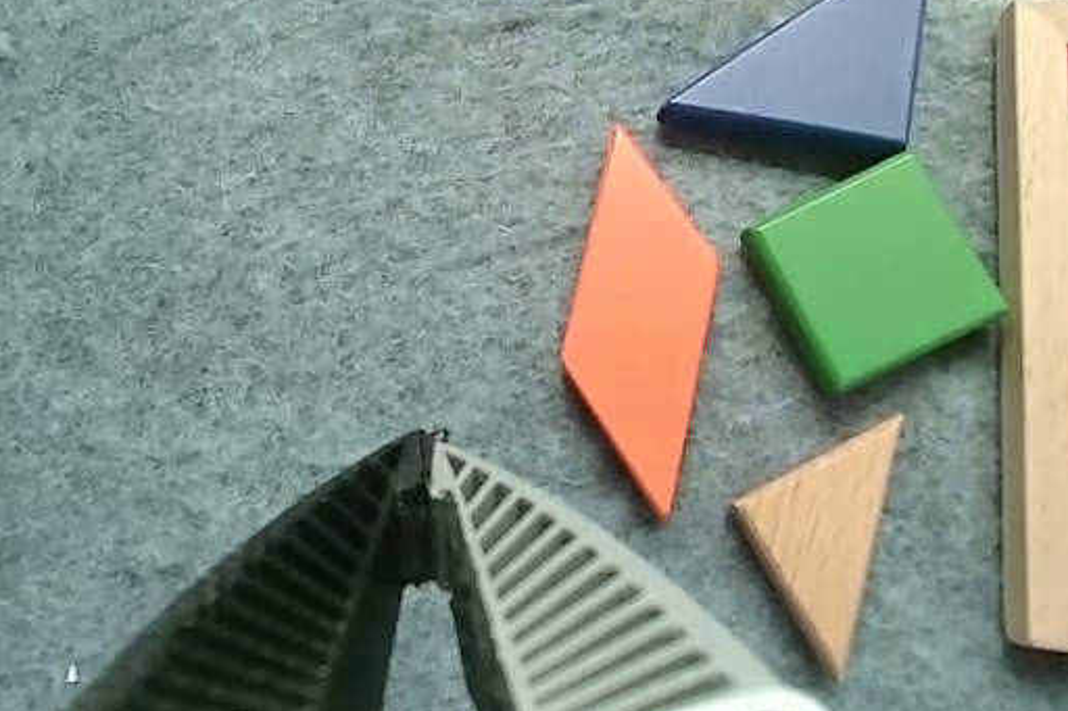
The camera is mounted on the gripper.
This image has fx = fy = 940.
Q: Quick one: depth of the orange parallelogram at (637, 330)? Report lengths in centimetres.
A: 17.4
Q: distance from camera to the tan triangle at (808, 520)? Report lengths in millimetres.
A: 166
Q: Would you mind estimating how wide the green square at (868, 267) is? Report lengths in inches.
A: 1.4
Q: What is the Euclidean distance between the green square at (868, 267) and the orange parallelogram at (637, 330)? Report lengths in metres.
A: 0.044
